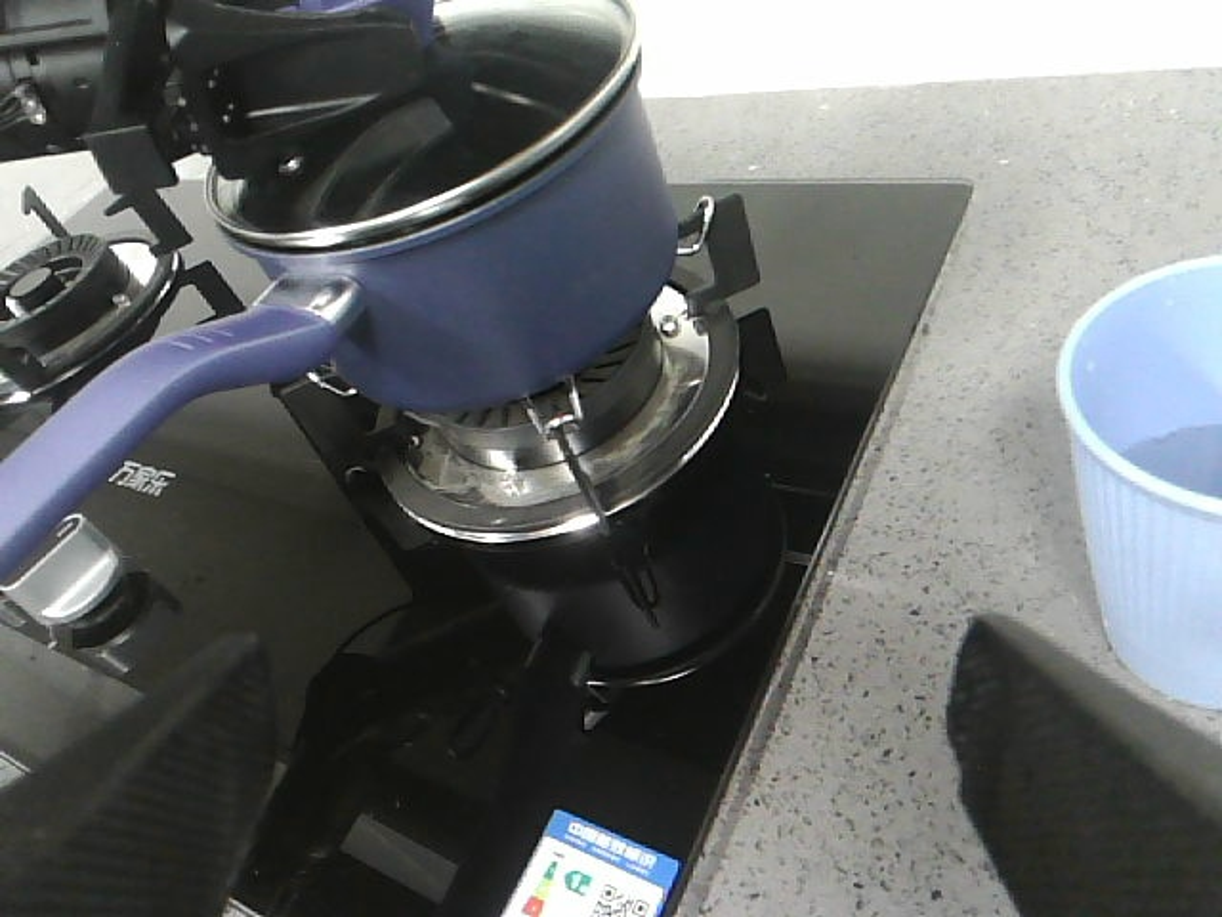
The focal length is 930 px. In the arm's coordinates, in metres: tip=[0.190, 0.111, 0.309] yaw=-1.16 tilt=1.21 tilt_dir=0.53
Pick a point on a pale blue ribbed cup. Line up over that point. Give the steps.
Pale blue ribbed cup: at (1138, 371)
Going straight down, the gripper lands: below the picture
Error right in the picture ≈ 0.118 m
Error up in the picture ≈ 0.134 m
Picture right, in the arm's axes = (cos(yaw), sin(yaw)) = (cos(-1.16), sin(-1.16)) = (0.399, -0.917)
Picture up, in the arm's axes = (-sin(yaw), cos(yaw)) = (0.917, 0.399)
Move = error right × picture right + error up × picture up = 0.118 × (0.399, -0.917) + 0.134 × (0.917, 0.399) = (0.170, -0.055) m
Goal = tip + move = (0.190, 0.111) + (0.170, -0.055) = (0.360, 0.056) m
Length of the move = √(0.170² + (-0.055)²) = 0.179 m
Lined up to begin with (within 0.02 m)? 0.179 ≥ 0.02, so no
